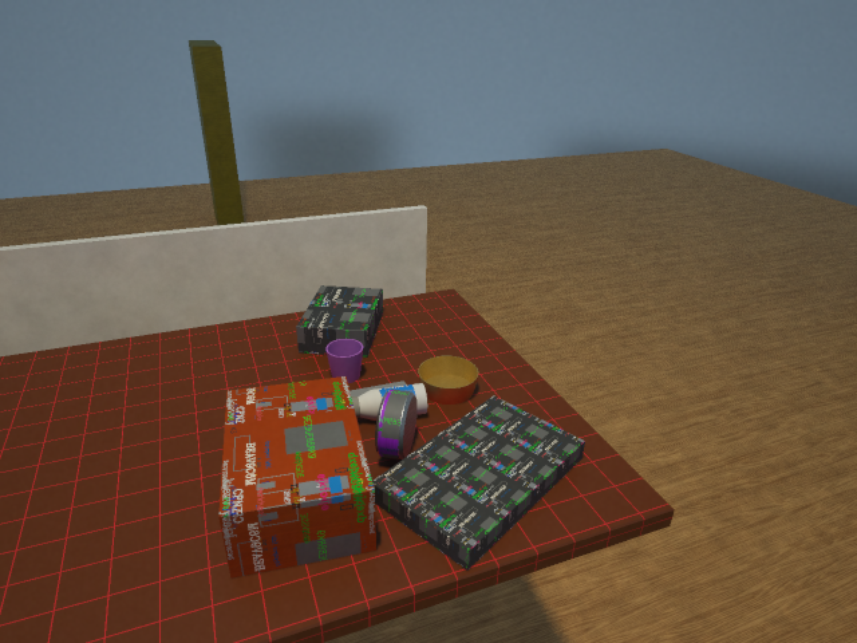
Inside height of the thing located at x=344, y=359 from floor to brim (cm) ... 4.6
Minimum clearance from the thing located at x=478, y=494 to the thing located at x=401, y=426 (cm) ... 0.8
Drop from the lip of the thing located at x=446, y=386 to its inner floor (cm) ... 3.0
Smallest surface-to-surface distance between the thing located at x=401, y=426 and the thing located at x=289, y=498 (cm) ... 2.1
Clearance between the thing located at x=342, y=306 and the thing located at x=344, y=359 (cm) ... 2.9
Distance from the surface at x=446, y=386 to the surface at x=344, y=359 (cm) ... 15.8
